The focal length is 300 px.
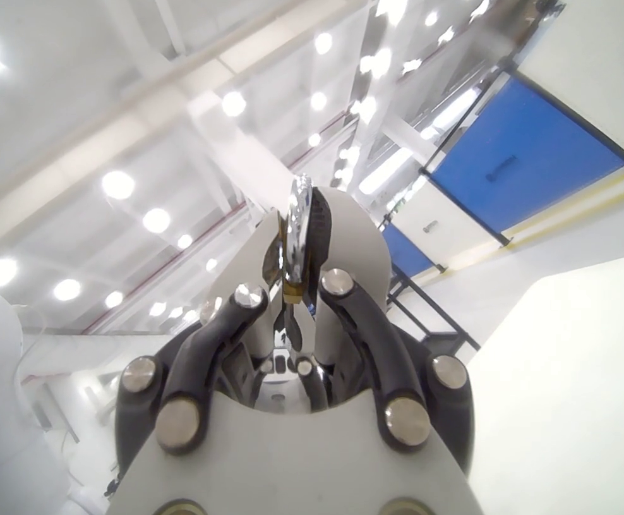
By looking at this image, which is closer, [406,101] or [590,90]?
[590,90]

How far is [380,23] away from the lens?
3361 millimetres

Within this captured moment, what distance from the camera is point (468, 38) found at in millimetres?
4290

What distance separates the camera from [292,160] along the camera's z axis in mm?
4613

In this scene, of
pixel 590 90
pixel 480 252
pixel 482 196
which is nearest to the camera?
pixel 590 90

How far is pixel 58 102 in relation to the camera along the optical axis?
6.808ft

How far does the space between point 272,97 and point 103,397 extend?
5126 millimetres

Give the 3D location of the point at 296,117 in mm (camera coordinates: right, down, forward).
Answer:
(-194, -1862, 3878)

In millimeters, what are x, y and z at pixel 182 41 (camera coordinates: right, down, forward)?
(-1111, -1837, 2327)

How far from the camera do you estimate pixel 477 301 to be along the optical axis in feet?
8.925

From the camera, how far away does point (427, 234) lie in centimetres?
404.2

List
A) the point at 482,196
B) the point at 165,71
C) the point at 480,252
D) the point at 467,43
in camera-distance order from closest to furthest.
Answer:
the point at 165,71 < the point at 482,196 < the point at 480,252 < the point at 467,43

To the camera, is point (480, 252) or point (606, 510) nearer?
point (606, 510)

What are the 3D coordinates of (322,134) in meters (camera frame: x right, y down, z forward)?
(0.182, -1.919, 4.575)

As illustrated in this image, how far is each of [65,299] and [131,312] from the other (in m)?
1.138

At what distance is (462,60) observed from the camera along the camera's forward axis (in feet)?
15.326

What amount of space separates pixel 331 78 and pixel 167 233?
9.961ft

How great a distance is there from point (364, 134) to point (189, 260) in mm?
3445

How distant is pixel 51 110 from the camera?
82.03 inches

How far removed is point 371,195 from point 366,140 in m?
1.021

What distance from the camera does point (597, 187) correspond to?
2.090 m

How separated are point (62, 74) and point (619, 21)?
346.3cm
